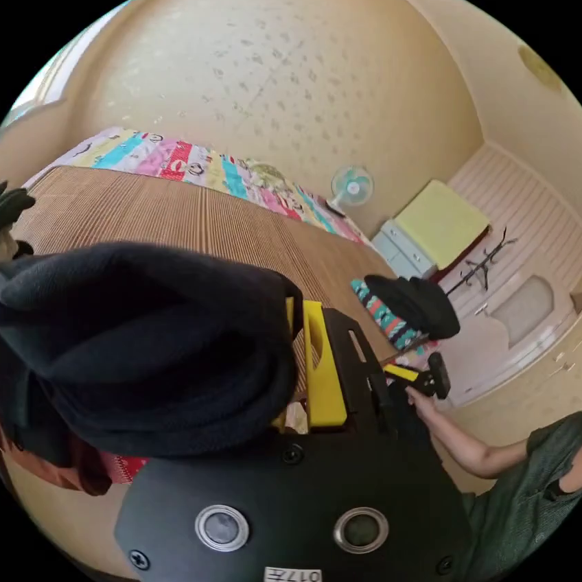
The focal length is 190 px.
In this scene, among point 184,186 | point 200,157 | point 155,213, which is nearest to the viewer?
point 155,213

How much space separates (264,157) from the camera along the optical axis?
4.742 ft

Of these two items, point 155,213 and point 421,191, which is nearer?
point 155,213

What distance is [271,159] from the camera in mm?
1478

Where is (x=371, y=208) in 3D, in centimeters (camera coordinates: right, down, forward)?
(103.6, -109.2, 227.6)

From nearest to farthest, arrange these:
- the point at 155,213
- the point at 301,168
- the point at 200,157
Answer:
the point at 155,213
the point at 200,157
the point at 301,168

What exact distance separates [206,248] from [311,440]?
0.559 m

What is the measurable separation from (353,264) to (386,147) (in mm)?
1680

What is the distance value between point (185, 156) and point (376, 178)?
1979 millimetres

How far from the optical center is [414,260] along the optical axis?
86.05 inches

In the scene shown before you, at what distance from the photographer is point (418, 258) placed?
2.141m

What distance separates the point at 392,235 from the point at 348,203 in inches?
44.16

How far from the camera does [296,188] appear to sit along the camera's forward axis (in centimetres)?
162.0

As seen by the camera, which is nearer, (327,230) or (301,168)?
(327,230)

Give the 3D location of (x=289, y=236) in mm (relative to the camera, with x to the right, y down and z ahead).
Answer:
(-9, -250, 873)

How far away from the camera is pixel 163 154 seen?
0.811 metres

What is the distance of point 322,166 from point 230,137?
895mm

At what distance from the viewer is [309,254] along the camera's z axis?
85.7 centimetres

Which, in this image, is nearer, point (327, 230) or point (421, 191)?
point (327, 230)

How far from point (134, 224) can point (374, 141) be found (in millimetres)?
2202

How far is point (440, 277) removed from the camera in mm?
2211

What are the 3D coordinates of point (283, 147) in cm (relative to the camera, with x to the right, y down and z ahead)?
(-8.1, -124.1, 143.0)

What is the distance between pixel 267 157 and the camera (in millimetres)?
1452
